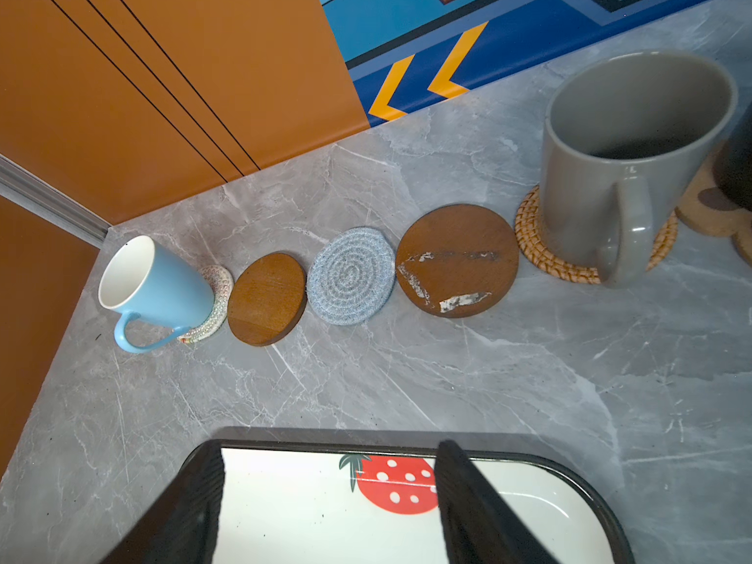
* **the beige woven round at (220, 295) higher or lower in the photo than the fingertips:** Higher
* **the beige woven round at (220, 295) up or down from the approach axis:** Down
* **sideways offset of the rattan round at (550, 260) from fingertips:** Right 18 centimeters
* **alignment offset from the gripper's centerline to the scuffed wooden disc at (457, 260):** Right 12 centimeters, down 4 centimeters
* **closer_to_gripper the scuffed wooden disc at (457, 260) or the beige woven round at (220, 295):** The scuffed wooden disc
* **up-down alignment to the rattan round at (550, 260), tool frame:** Down 3 centimeters
